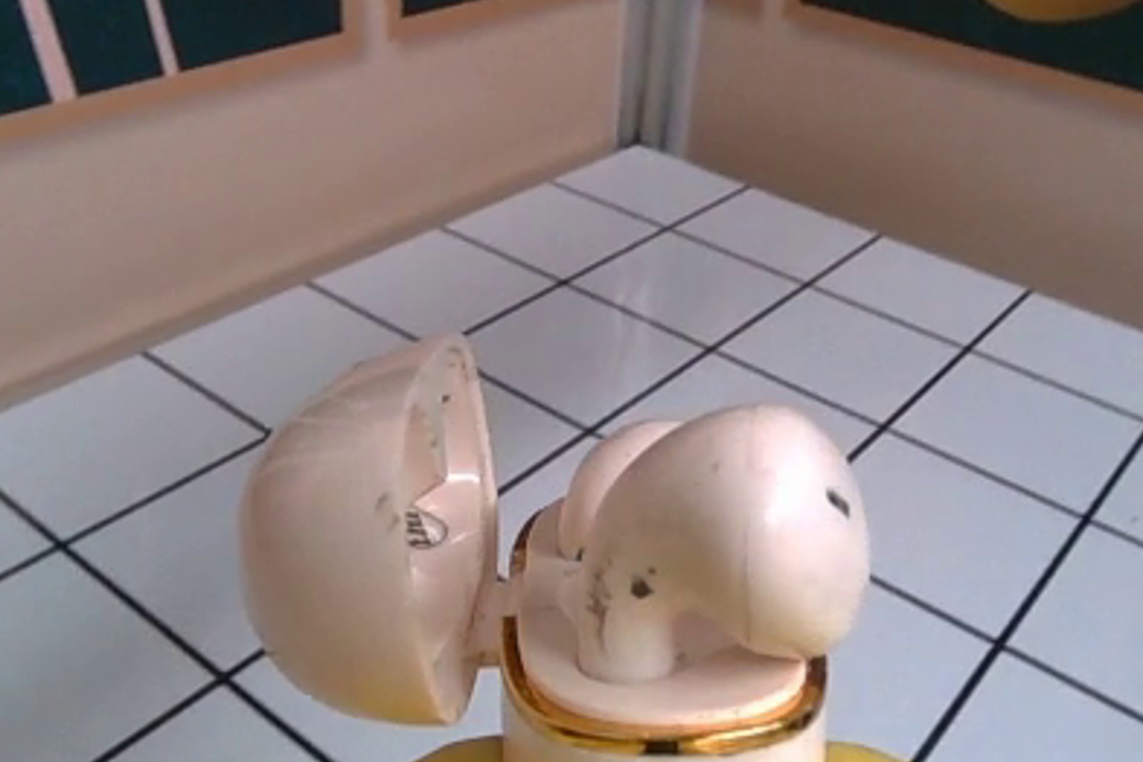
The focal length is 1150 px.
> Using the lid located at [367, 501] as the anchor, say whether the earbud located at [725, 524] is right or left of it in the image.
Right
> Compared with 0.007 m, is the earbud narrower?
No
